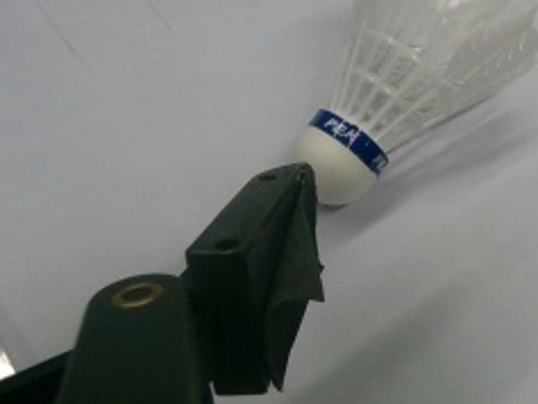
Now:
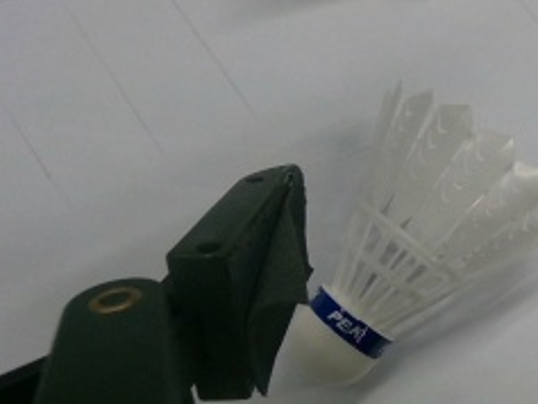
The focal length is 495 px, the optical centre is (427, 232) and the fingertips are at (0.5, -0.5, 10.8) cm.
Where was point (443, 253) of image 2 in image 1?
[443, 75]
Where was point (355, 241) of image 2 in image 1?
[358, 64]
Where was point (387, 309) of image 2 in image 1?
[385, 123]
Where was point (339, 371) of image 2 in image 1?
[343, 183]
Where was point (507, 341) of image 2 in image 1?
[503, 185]
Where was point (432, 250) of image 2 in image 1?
[433, 72]
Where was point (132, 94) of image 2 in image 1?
out of view
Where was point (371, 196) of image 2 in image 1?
[374, 23]
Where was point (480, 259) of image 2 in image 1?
[472, 83]
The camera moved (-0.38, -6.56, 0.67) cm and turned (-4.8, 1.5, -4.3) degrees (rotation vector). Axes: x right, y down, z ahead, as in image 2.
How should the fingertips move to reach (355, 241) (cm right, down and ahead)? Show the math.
Match in image 1: (358, 64)
Lens distortion: small
Corrected for the turn = (358, 64) rotated by (4.8, -1.5, 4.3) degrees = (357, 10)
Disparity in y = 10 - 241 = -231 px
Pixels from centre = 10 - 232 = -222 px
Depth = (focal length × move down - pixels from centre × move ahead) / disparity = (495 × (-6.56) - (-222) × 0.67) / (-231) = (-3247.2 - (-148.74)) / (-231) = -3098.46 / (-231) = 13.4 cm
Right of the camera = (x - centre x) × depth / focal length = (355 - 427) × 13.4 / 495 = -1.9 cm
Down from the camera = (y - centre y) × depth / focal length = (241 - 232) × 13.4 / 495 = 0.2 cm
From the fingertips = (right, down, depth) - fingertips = (-1.9, 0.2, 13.4) - (0.5, -0.5, 10.8) = (-2.4, 0.7, 2.6) cm
Between the fingers? no
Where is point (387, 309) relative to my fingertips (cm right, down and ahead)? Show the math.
Match in image 1: (385, 123)
Lens distortion: small
Corrected for the turn = (385, 123) rotated by (4.8, -1.5, 4.3) degrees = (381, 75)
Disparity in y = 75 - 309 = -234 px
Pixels from centre = 75 - 232 = -157 px
Depth = (focal length × move down - pixels from centre × move ahead) / disparity = (495 × (-6.56) - (-157) × 0.67) / (-234) = (-3247.2 - (-105.19)) / (-234) = -3142.01 / (-234) = 13.4 cm
Right of the camera = (x - centre x) × depth / focal length = (387 - 427) × 13.4 / 495 = -1.1 cm
Down from the camera = (y - centre y) × depth / focal length = (309 - 232) × 13.4 / 495 = 2.1 cm
From the fingertips = (right, down, depth) - fingertips = (-1.1, 2.1, 13.4) - (0.5, -0.5, 10.8) = (-1.6, 2.6, 2.6) cm
Between the fingers? no
